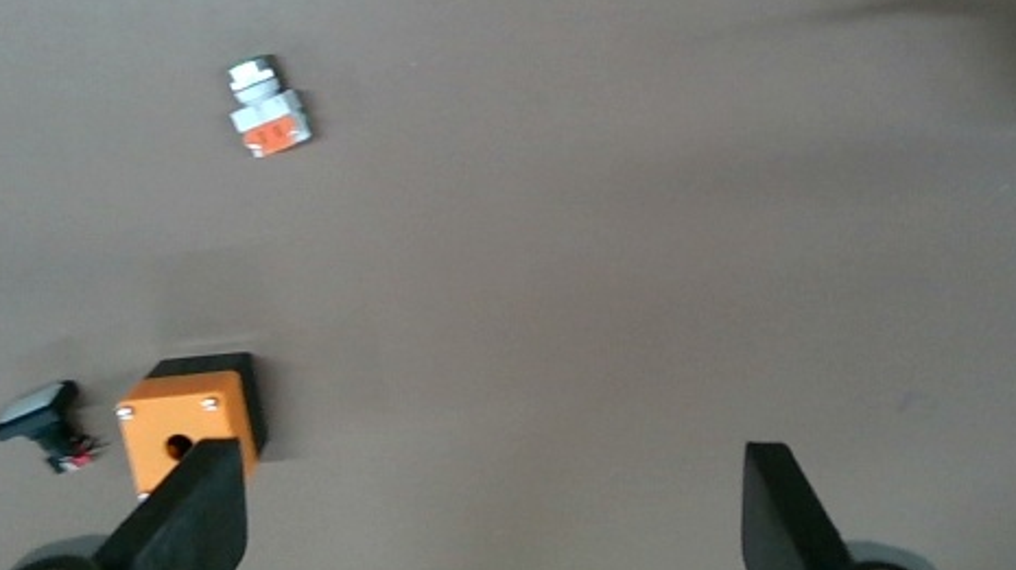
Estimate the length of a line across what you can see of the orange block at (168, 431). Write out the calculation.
Real size ≈ 8.2 cm
Opposite edges: (122, 439), (249, 419)
Size in the image = √((249 − 122)² + (439 − 419)²) = 129 px
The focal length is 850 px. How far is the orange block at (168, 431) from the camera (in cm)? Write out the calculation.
Depth = focal length × real size / size in the image = 850 × 8.2 / 129 = 54.0 cm
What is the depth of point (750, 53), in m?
0.580
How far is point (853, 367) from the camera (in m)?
0.636
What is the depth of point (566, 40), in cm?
57.4
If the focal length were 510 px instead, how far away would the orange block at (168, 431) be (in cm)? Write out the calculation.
Depth = focal length × real size / size in the image = 510 × 8.2 / 129 = 32.4 cm
